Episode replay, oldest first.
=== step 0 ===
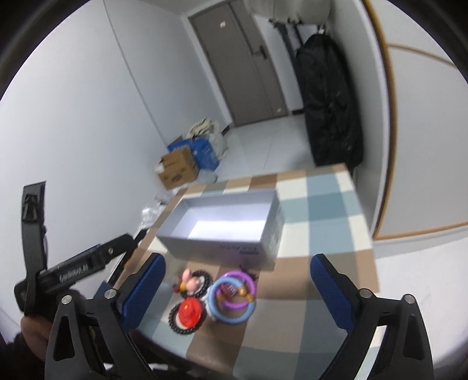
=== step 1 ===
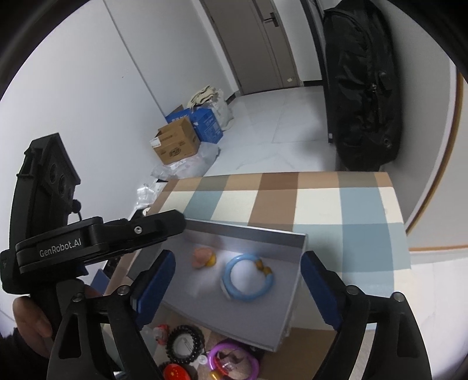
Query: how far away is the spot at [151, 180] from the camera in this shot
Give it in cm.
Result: 114
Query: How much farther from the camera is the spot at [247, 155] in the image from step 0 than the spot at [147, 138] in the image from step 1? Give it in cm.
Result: 53
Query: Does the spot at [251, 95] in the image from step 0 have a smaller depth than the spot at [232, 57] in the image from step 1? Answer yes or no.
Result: No
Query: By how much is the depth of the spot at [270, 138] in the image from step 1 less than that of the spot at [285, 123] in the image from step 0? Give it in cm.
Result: 83
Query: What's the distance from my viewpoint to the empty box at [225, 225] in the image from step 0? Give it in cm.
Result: 32
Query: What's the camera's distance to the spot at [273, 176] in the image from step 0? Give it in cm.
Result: 40
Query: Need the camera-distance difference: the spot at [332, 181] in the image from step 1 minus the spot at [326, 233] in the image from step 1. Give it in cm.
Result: 5
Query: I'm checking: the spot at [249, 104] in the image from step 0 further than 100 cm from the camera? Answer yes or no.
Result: Yes
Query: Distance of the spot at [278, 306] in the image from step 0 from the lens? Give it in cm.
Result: 18
